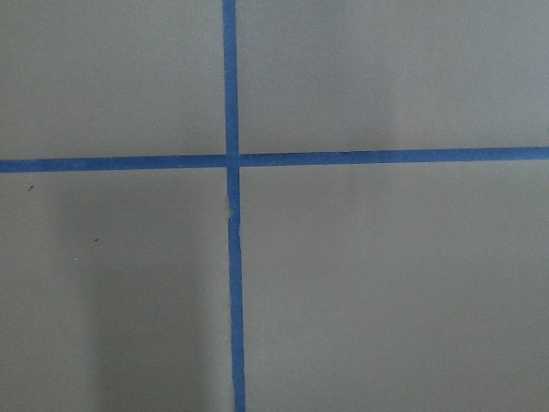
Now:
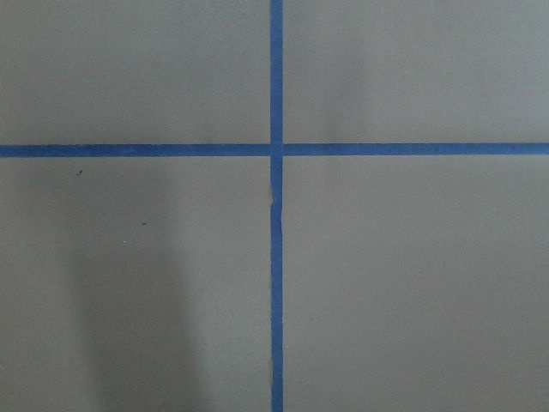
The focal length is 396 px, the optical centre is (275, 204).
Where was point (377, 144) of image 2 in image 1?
[340, 153]
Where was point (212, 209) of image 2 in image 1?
[166, 224]
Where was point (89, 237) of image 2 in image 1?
[40, 254]
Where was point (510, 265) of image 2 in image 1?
[493, 281]
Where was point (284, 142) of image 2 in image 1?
[240, 152]
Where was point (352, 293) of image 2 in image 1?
[319, 313]
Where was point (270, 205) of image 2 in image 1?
[227, 219]
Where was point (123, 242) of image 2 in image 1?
[75, 259]
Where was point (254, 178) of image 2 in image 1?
[210, 190]
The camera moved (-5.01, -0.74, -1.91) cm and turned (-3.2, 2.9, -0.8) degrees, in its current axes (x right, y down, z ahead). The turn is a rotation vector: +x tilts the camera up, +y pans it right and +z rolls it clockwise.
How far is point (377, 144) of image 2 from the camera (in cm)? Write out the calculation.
Same point in image 1: (340, 153)
Lens distortion: small
With the camera's turn undone = (340, 153) rotated by (3.2, -2.9, 0.8) degrees = (321, 132)
Parallax in x = 321 - 377 = -56 px
Pixels from centre = 321 - 275 = 46 px
Depth = (focal length * move right - pixels from centre * move ahead) / parallax = (396 * (-5.01) - 46 * (-1.91)) / (-56) = (-1983.96 - (-87.86)) / (-56) = -1896.1 / (-56) = 33.9 cm
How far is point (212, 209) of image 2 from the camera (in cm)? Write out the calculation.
Same point in image 1: (166, 224)
Lens distortion: small
With the camera's turn undone = (166, 224) rotated by (3.2, -2.9, 0.8) degrees = (144, 200)
Parallax in x = 144 - 212 = -68 px
Pixels from centre = 144 - 275 = -131 px
Depth = (focal length * move right - pixels from centre * move ahead) / parallax = (396 * (-5.01) - (-131) * (-1.91)) / (-68) = (-1983.96 - 250.21) / (-68) = -2234.17 / (-68) = 32.9 cm
